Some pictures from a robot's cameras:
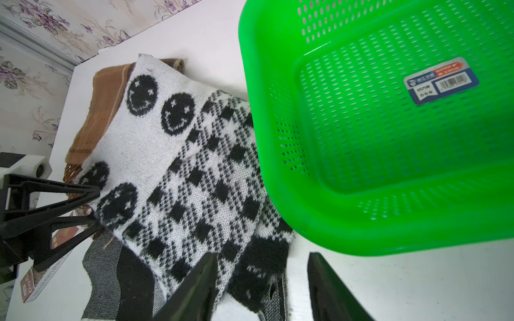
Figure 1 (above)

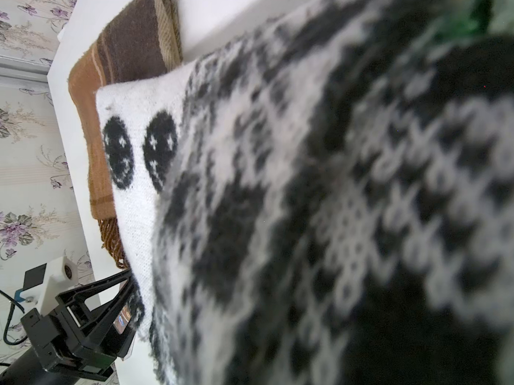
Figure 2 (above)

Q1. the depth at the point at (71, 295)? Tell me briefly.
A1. 24.8cm.

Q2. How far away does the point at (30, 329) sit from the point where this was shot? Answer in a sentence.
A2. The camera is 22.1cm from the point at (30, 329).

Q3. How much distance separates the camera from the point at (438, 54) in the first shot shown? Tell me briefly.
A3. About 20.2cm.

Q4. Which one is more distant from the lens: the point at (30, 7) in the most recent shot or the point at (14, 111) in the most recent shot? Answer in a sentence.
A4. The point at (14, 111) in the most recent shot is further away.

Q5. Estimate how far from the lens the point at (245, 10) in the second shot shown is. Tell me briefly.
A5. Depth: 19.8cm.

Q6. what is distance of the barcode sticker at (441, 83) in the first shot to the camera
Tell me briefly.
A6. Around 19.3cm.

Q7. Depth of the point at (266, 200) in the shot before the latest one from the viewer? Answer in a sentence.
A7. I'd estimate 19.7cm.

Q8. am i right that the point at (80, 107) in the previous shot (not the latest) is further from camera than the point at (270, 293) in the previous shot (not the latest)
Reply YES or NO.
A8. YES

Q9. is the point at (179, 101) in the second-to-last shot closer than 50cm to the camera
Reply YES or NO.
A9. YES

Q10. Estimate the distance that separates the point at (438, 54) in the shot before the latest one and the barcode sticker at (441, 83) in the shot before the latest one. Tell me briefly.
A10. approx 3.6cm

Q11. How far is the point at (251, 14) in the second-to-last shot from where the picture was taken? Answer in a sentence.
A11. The camera is 19.6cm from the point at (251, 14) in the second-to-last shot.

